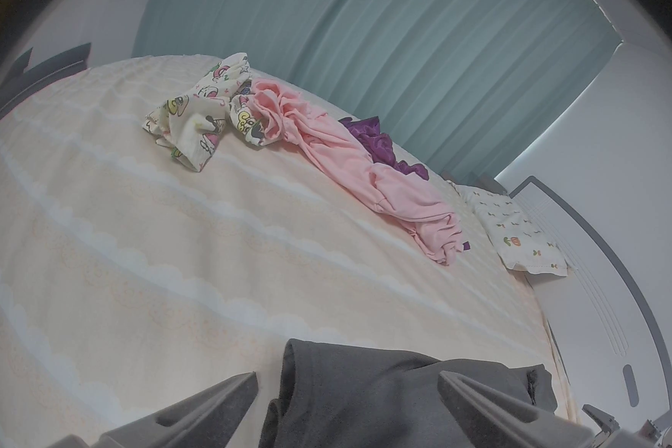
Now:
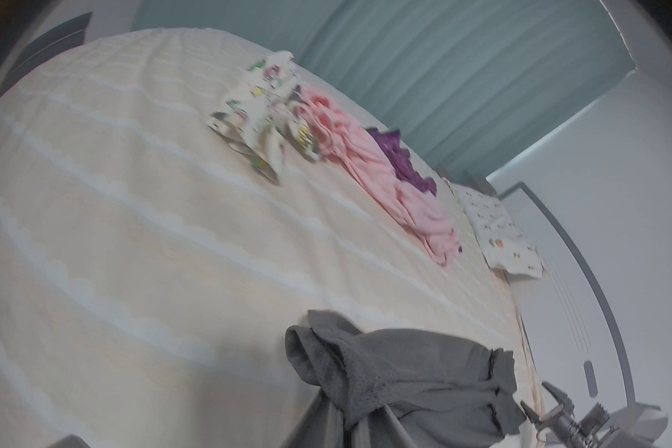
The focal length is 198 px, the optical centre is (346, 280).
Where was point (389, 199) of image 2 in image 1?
[360, 185]
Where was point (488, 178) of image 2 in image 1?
[496, 178]
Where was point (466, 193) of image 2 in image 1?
[473, 192]
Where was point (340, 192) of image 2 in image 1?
[284, 176]
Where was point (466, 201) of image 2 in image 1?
[474, 201]
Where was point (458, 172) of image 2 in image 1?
[464, 176]
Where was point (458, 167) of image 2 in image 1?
[464, 170]
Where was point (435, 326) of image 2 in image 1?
[426, 348]
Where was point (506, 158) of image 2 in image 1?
[511, 154]
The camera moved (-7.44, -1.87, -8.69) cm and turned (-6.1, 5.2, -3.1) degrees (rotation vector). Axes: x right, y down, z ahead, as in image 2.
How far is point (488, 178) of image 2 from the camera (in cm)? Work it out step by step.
Same point in image 1: (496, 178)
Lens distortion: too large to triangulate
Depth by eye ≈ 132.1 cm
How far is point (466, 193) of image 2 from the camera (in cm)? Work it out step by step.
Same point in image 1: (473, 192)
Lens distortion: too large to triangulate
Depth by eye ≈ 102.2 cm
